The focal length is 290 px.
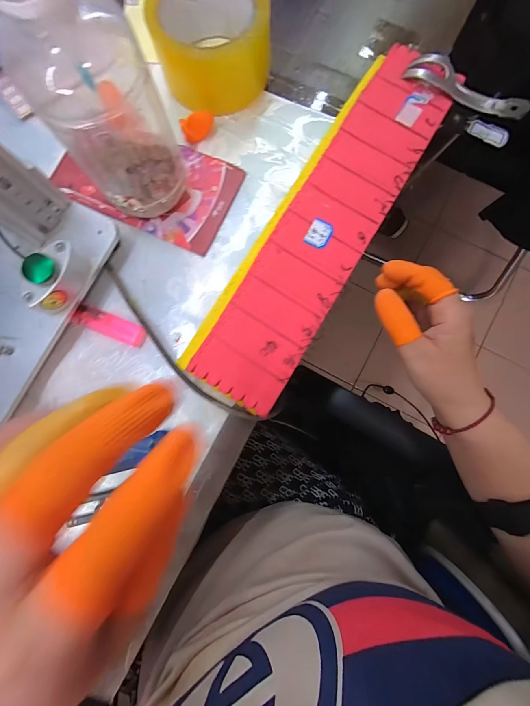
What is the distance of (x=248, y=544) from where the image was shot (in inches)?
11.44

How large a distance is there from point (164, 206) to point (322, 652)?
33.8 centimetres

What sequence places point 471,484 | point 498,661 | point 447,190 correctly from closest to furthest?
point 498,661, point 471,484, point 447,190

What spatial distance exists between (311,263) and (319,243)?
1.8 centimetres

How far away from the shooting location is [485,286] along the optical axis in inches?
38.02

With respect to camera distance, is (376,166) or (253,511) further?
(253,511)

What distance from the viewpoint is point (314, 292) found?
234 millimetres

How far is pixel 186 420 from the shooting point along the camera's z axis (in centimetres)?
25.2

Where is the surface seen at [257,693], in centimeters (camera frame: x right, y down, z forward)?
(-0.4, 19.1, 16.3)

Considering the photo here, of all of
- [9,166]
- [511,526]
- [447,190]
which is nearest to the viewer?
[9,166]

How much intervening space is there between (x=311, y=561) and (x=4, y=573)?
0.258 metres

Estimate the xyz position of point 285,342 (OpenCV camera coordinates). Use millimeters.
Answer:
(16, -8, 232)

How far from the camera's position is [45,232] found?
0.816ft

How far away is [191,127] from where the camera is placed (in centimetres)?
27.0

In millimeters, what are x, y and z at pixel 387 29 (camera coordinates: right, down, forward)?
(126, -331, 296)

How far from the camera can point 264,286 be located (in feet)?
0.773

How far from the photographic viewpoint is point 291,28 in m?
0.300

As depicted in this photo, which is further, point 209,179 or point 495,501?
point 209,179

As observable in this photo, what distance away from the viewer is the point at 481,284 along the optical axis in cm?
97.3

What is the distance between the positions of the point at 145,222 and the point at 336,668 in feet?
1.137

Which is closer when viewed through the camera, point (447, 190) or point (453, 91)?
point (453, 91)

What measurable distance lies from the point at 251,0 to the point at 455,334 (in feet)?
1.056

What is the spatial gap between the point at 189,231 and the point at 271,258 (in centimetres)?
8.8
